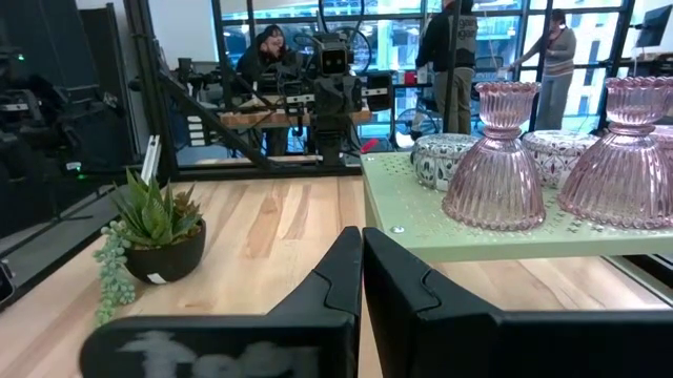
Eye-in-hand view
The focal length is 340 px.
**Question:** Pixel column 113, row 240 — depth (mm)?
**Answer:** 361

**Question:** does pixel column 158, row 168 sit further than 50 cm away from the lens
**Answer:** Yes

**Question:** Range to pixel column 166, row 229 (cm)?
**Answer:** 37.2

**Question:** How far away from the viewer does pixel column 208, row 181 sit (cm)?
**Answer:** 78.1

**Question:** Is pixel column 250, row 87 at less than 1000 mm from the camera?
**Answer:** No

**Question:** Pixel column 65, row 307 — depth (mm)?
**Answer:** 370

